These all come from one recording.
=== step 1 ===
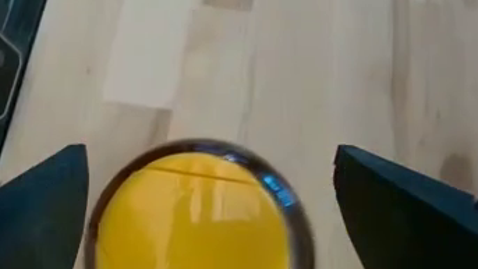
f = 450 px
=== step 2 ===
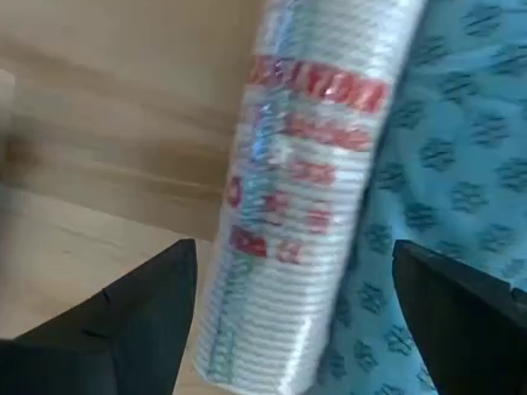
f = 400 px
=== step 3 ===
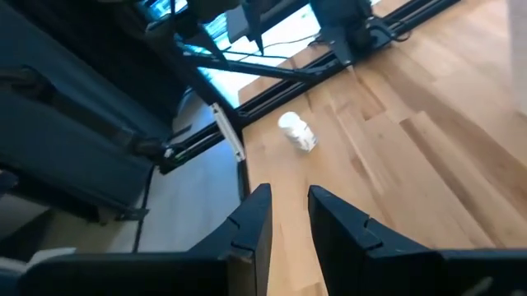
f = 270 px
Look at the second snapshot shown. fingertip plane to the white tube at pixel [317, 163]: 17 mm
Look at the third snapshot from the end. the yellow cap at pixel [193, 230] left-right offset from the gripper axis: Left 7 mm
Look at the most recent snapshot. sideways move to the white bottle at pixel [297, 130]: Right 43 mm
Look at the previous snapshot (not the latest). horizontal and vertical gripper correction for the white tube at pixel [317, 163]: Right 5 mm, up 21 mm
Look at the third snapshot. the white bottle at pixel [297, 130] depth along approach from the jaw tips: 392 mm
